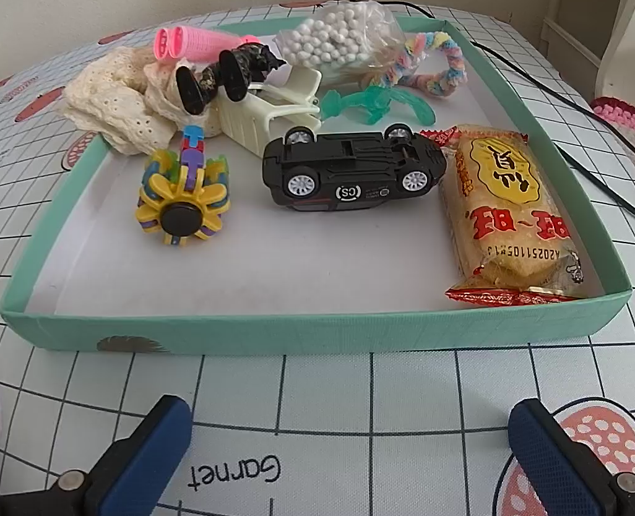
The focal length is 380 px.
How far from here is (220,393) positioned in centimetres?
11.9

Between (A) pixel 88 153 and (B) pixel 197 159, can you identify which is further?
(A) pixel 88 153

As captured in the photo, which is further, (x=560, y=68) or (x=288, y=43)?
(x=560, y=68)

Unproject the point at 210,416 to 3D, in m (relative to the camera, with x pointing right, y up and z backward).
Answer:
(-0.036, -0.051, -0.114)

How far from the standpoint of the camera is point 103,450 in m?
0.106

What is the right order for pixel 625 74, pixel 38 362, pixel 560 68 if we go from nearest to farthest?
pixel 38 362 → pixel 625 74 → pixel 560 68

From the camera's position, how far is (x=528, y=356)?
0.389 feet

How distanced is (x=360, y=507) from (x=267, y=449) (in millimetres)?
33

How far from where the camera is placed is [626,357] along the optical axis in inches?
4.41

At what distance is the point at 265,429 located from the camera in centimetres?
11.0

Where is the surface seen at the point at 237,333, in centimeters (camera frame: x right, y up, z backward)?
(-2.4, -2.2, -11.1)

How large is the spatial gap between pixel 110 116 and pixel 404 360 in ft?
0.605

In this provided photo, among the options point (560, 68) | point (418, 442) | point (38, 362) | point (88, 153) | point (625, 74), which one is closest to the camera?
point (418, 442)

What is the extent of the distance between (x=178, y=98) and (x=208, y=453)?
0.165m

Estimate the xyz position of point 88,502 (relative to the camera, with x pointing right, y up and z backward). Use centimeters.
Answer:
(-4.9, -4.8, -5.6)

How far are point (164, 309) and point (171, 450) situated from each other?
2.40 inches

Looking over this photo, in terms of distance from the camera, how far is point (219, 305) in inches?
5.48

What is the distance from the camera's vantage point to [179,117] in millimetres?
180

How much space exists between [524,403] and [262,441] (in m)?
0.081

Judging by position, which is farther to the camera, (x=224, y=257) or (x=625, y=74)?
(x=625, y=74)

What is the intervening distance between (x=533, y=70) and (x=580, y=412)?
0.314 meters

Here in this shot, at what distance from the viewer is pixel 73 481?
6.1 cm

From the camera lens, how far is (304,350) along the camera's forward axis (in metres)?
0.121
